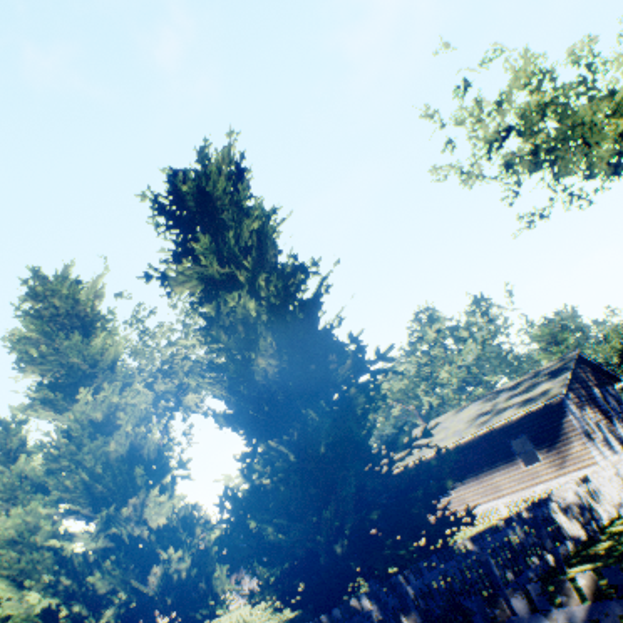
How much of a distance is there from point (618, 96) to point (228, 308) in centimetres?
2208

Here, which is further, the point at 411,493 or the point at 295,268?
the point at 295,268

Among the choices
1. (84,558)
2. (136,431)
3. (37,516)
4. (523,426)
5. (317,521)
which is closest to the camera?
(317,521)

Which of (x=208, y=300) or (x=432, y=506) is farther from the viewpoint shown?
(x=208, y=300)

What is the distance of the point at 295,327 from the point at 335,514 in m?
3.82

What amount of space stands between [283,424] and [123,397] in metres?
6.74

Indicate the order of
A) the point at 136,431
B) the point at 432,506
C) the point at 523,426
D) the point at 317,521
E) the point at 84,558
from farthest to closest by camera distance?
the point at 523,426, the point at 136,431, the point at 84,558, the point at 432,506, the point at 317,521

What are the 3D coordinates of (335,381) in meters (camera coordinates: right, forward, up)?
(0.45, 11.75, -1.56)

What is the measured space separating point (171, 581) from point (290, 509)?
481 centimetres

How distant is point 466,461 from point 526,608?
26488mm

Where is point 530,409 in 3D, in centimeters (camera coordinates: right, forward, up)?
(1000, 2682, -481)

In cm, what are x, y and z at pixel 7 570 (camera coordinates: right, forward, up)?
(-1011, 1563, -862)

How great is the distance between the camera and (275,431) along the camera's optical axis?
11.1 m

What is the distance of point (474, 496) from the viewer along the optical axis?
2930 cm

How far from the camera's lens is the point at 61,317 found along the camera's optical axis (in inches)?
637

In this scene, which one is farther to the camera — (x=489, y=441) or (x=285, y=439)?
(x=489, y=441)

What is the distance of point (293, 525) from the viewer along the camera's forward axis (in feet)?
30.8

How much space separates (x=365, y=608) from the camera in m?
7.03

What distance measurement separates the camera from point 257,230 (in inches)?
478

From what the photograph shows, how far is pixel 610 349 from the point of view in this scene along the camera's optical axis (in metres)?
39.2

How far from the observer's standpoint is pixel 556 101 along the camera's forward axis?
24501mm

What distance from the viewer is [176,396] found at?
37.3 m

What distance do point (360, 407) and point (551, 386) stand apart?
1918cm
